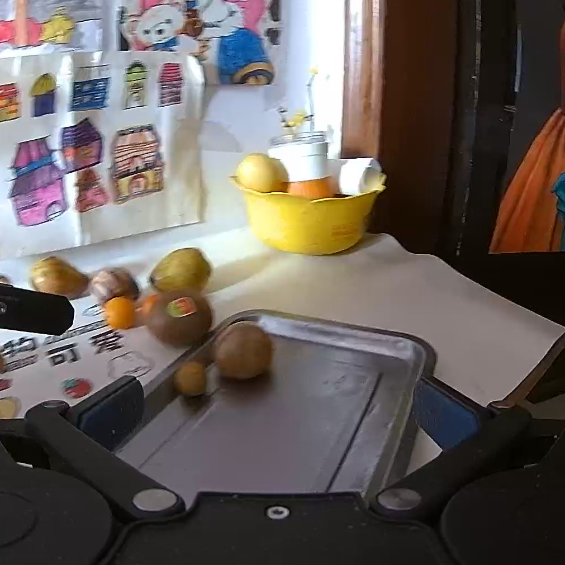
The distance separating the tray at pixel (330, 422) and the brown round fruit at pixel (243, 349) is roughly 9.0 centimetres.
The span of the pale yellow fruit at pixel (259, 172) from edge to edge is 6.5 centimetres.
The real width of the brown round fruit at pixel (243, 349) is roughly 4.7 centimetres.
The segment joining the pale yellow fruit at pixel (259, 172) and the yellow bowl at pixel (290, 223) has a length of 7.5 centimetres.
